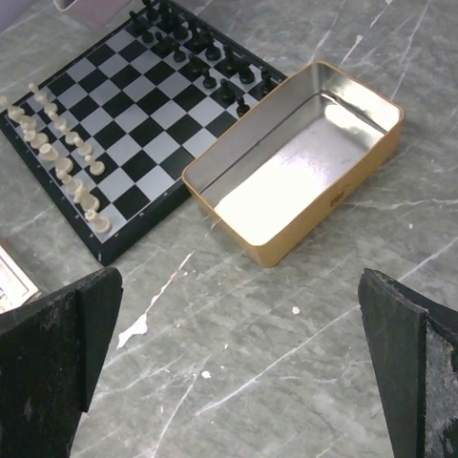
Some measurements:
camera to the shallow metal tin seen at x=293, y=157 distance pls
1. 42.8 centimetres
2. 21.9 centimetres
1

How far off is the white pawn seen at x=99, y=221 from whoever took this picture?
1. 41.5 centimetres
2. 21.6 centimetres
1

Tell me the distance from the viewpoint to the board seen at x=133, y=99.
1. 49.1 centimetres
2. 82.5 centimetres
1

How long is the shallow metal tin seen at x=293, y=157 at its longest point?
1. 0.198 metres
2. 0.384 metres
1

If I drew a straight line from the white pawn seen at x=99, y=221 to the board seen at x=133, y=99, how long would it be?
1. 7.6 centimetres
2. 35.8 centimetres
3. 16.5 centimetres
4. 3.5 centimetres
3

